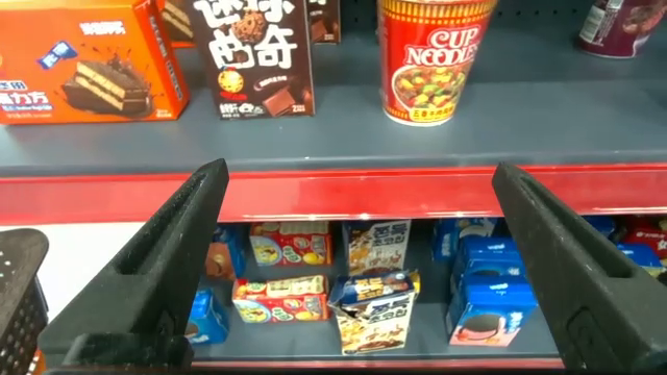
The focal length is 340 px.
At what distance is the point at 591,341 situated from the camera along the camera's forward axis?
0.076 m

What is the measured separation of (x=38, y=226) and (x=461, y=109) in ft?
1.273

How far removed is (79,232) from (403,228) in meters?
0.449

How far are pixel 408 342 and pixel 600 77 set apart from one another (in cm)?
46.6

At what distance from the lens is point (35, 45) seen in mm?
267

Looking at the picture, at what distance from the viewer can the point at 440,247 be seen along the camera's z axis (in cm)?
66.9

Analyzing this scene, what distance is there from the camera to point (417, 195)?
0.262 meters

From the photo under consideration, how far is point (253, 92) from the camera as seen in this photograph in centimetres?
29.0

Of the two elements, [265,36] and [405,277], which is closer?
[265,36]

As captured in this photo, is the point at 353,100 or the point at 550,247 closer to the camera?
the point at 550,247

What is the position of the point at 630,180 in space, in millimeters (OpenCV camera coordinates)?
(230, -8, 260)

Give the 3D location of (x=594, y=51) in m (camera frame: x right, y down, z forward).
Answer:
(0.304, -0.163, 0.392)

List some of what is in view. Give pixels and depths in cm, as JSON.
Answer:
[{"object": "noodle cup", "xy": [436, 57], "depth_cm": 24.6}]

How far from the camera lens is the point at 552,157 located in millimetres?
264

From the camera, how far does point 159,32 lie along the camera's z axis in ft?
0.905

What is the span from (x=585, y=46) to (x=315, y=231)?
477 mm

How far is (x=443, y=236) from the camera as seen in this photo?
65.2 cm

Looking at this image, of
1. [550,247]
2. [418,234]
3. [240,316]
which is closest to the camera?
[550,247]
